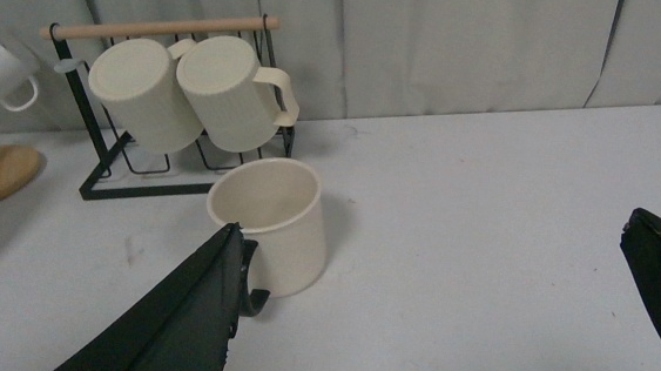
Query: In this photo, which way must the small white mug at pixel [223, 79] travel vertically to reach the cup: up or down?
Result: down
Query: With the gripper camera fixed, should the small white mug be shifted right or left to centre it horizontally?
Result: right
Query: In the image, does the cup appear to the left of the gripper?
Result: yes
Query: Advancing 200 millimetres: do the gripper fingertips stop short of the small white mug?
Result: yes
